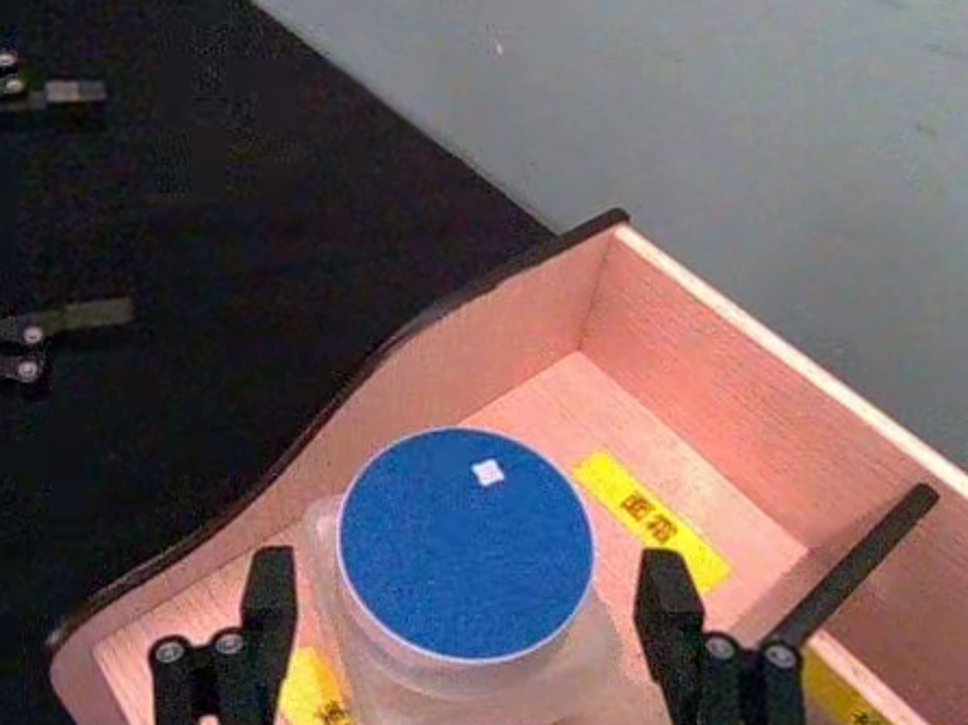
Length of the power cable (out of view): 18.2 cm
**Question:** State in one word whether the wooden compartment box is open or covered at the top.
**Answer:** Open

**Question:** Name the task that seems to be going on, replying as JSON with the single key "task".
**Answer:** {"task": "handling a container with a gripper at a wooden compartment box"}

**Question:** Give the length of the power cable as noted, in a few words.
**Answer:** 18.2 cm

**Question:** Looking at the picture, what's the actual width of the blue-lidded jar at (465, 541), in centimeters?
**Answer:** 4.9 centimeters

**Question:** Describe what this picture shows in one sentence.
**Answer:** A black two-fingered gripper is positioned around a translucent container with a round blue top, above a light wooden box with compartments and yellow labels.

